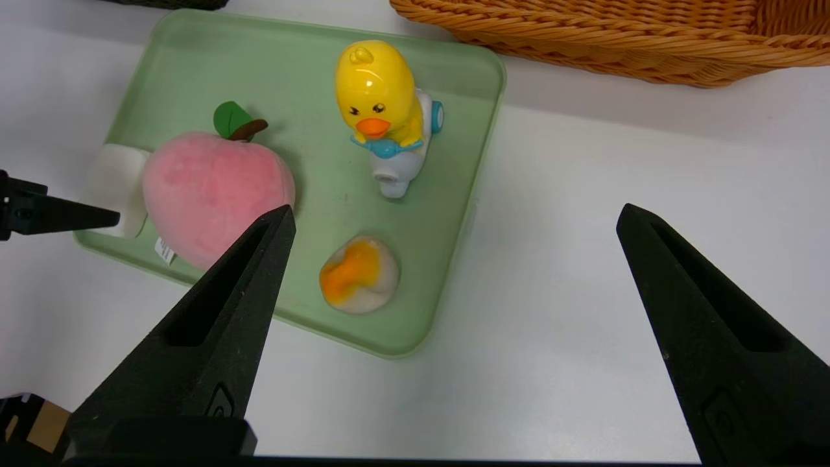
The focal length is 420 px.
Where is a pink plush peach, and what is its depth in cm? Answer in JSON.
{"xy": [217, 180], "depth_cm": 30.1}
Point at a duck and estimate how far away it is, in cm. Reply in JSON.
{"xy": [379, 104], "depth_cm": 26.1}
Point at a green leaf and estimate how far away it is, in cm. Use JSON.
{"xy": [231, 117], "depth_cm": 35.5}
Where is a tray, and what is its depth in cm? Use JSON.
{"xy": [257, 62], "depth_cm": 42.6}
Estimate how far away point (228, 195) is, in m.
0.30
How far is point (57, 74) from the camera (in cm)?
48.8
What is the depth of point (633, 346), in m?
0.30
